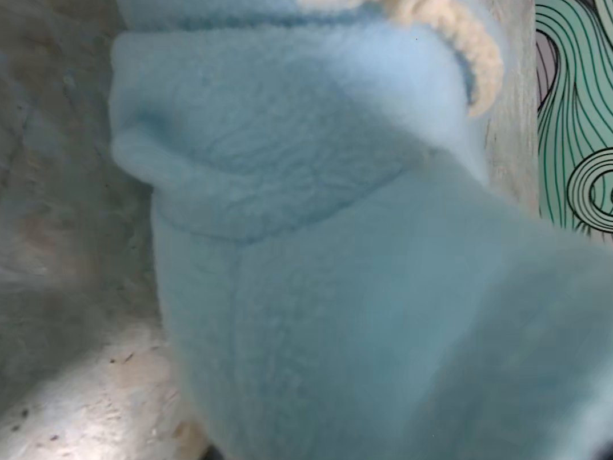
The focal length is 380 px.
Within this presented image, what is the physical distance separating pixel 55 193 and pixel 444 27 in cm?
11.0

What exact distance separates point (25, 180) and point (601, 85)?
68.7 cm

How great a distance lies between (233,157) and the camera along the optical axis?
0.253 feet

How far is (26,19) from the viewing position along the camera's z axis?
107mm

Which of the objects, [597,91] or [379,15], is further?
[597,91]

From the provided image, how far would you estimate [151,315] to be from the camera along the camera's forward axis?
0.431ft

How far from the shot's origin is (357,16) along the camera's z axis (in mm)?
75

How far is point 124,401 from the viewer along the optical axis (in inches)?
4.90

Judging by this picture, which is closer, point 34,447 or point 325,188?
point 325,188

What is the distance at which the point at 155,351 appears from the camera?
5.20 inches

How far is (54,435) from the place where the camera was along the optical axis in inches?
4.34

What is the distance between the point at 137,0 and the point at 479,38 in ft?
0.265

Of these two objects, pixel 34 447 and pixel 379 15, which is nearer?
pixel 379 15

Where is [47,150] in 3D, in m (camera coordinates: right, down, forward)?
(-0.073, -0.021, 0.110)

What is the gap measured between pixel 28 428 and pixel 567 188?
0.696 meters

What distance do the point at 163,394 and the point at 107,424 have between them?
0.019 meters

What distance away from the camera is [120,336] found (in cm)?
12.4

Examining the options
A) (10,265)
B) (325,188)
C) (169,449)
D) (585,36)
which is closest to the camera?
(325,188)

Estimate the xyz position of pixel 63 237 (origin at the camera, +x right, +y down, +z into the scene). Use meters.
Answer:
(-0.071, 0.002, 0.113)

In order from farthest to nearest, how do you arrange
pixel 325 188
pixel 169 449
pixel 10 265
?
1. pixel 169 449
2. pixel 10 265
3. pixel 325 188

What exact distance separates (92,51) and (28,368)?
3.46 inches

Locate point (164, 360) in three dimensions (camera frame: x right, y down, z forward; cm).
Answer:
(-5.0, 4.3, 13.5)

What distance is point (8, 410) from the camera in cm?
10.3
